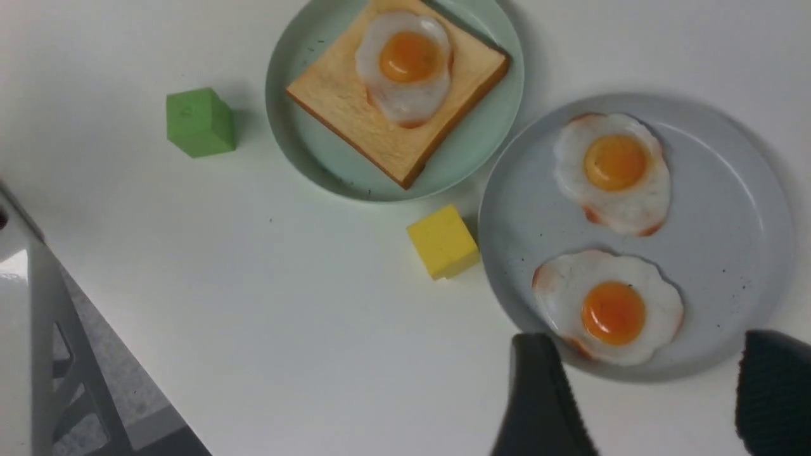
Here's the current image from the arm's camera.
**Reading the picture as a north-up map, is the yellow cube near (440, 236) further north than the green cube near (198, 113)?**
no

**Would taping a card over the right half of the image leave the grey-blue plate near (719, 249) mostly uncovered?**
no

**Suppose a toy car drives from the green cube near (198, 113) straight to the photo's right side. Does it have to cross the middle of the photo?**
yes

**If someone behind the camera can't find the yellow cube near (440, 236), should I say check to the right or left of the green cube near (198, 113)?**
right

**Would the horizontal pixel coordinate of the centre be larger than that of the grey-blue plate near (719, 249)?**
no

